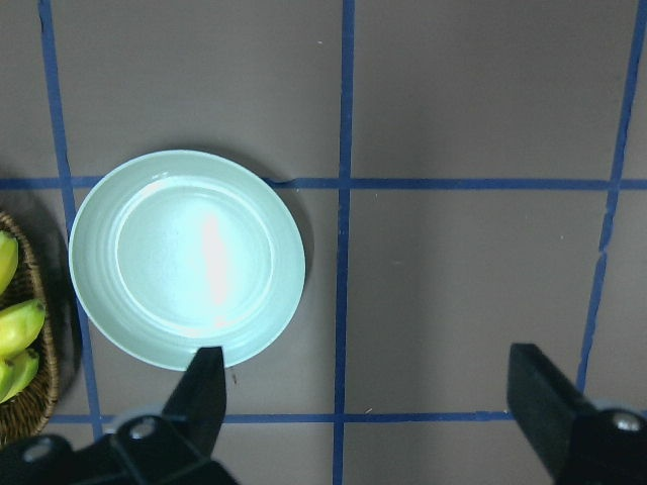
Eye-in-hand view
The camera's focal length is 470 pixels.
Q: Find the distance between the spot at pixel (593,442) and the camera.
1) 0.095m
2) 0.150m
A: 1) 0.095m
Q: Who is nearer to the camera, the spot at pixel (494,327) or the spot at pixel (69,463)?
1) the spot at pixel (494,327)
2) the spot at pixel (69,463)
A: 2) the spot at pixel (69,463)
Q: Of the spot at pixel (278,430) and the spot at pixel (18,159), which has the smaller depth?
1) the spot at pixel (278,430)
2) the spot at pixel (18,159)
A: 2) the spot at pixel (18,159)
